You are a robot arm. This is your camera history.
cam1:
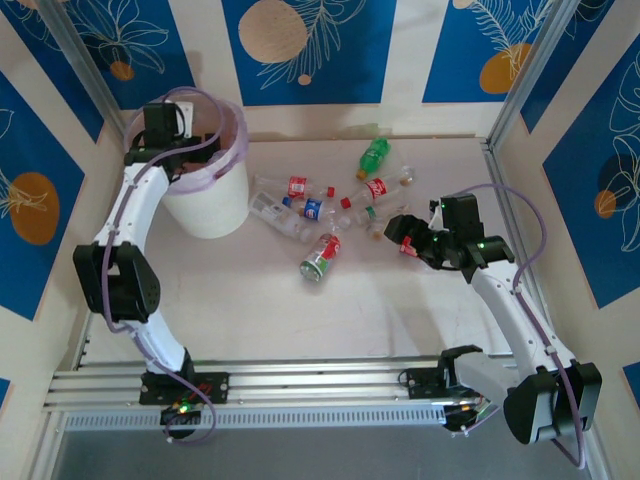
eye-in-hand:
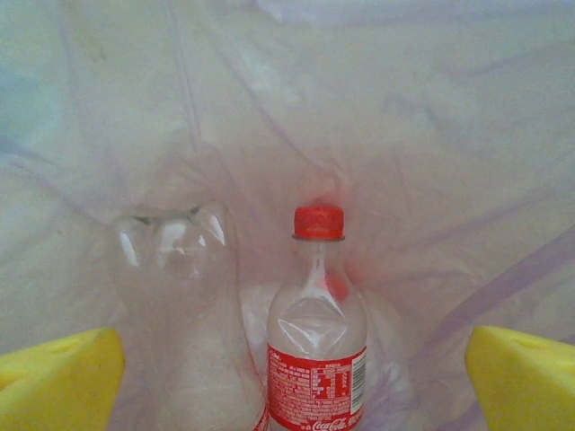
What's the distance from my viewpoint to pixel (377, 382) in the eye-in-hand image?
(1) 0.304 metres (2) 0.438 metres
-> 1
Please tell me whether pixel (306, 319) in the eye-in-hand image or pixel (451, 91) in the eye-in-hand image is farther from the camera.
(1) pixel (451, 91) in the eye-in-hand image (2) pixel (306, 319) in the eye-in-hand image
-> 2
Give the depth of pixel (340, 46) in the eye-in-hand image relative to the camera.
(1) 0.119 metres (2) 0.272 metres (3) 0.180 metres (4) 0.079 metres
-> 1
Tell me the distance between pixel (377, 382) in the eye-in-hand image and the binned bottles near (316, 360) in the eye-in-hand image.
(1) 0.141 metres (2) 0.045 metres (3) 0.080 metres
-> 1
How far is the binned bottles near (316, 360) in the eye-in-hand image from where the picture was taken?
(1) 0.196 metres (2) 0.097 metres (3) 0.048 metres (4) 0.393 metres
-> 1
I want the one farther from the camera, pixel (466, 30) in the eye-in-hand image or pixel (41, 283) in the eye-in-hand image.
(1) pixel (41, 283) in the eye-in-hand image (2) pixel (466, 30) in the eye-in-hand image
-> 1
